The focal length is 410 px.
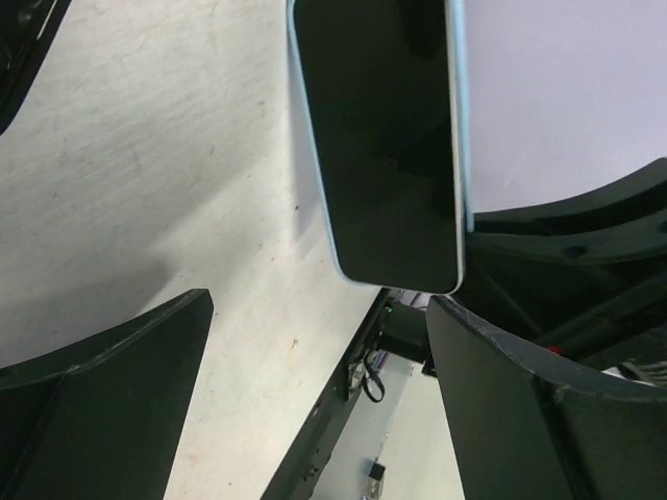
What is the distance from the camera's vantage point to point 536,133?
57.9 centimetres

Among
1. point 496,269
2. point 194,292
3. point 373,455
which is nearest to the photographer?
point 194,292

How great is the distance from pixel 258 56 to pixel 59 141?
0.309 ft

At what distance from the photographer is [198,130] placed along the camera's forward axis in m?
0.152

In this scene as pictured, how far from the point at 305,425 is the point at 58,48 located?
330 mm

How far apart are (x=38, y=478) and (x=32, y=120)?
8.2 cm

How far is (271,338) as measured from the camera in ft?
0.830

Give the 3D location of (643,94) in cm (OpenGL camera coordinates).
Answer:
(38.5, 19.8, -49.9)

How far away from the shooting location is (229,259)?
192mm

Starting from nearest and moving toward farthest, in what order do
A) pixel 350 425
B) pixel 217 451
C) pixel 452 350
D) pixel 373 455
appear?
pixel 452 350 < pixel 217 451 < pixel 350 425 < pixel 373 455

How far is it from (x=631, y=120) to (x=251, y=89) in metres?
0.553

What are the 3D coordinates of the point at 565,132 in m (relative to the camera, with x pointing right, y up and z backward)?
(0.324, 0.169, -0.562)

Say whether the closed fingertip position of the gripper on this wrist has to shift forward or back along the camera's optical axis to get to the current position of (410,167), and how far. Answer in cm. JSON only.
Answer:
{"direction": "forward", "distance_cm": 4.1}

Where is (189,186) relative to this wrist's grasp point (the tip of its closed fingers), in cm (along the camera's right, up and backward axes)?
(-4.9, 4.3, -0.6)

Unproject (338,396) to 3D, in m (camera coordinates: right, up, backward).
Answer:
(0.007, -0.149, -0.430)

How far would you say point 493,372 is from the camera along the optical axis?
90mm

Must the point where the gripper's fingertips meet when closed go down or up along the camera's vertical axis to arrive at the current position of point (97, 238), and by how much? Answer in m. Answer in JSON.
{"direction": "up", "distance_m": 0.022}

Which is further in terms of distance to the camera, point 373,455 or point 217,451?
point 373,455

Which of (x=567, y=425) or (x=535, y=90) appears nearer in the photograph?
(x=567, y=425)

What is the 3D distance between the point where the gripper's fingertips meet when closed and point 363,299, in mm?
282

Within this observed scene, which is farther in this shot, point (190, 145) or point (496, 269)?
point (496, 269)

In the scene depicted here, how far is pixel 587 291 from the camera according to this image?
0.582 ft

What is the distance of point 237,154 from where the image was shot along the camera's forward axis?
6.97 inches

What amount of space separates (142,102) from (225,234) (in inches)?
2.74

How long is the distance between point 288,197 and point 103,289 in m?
0.116

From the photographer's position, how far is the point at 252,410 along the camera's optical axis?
0.837 ft

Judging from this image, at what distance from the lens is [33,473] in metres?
0.067
